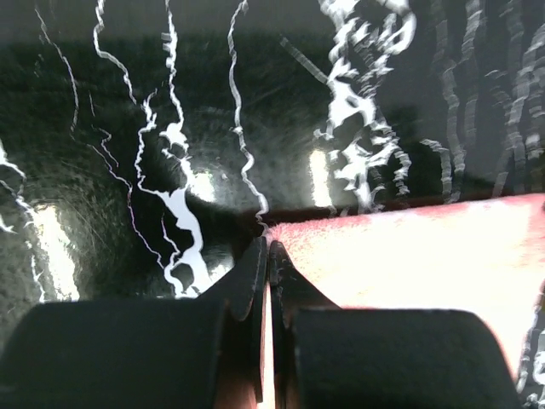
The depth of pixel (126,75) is 132 mm.
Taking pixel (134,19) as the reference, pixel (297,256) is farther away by 50 mm.
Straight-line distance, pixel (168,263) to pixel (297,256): 67 mm.
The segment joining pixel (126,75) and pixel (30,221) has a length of 69 mm.
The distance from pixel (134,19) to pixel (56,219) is 85 mm.
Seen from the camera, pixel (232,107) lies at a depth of 151 mm.
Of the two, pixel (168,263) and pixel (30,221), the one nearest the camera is pixel (30,221).
